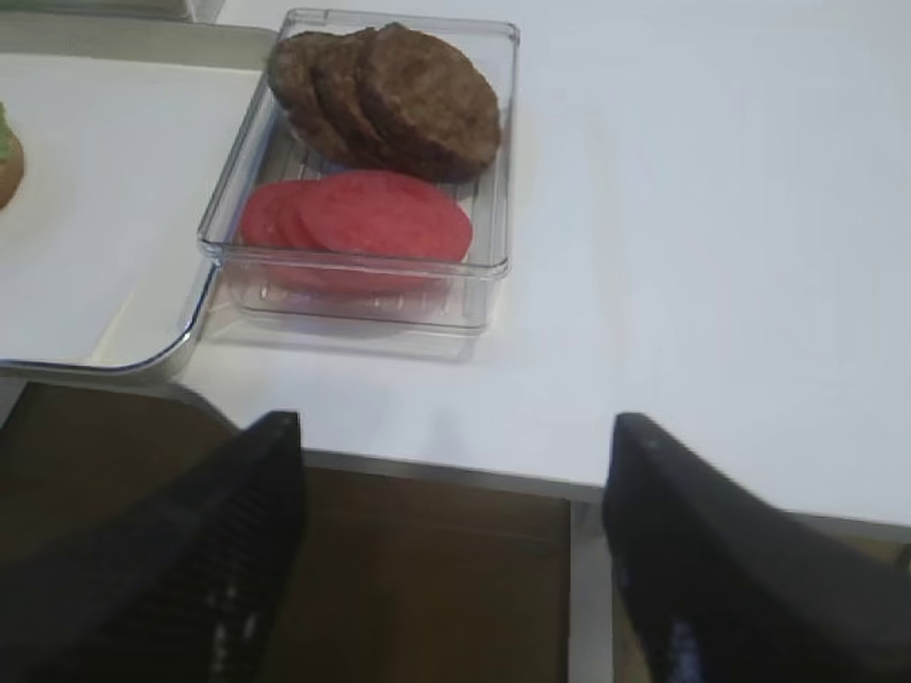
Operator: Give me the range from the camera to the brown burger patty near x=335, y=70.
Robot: 34.6 cm
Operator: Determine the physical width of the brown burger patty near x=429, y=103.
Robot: 8.8 cm
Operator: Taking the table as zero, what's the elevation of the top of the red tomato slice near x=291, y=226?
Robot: 3.8 cm
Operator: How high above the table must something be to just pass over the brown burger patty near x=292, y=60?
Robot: 6.6 cm
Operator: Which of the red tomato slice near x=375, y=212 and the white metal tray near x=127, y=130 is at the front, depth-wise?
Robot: the red tomato slice
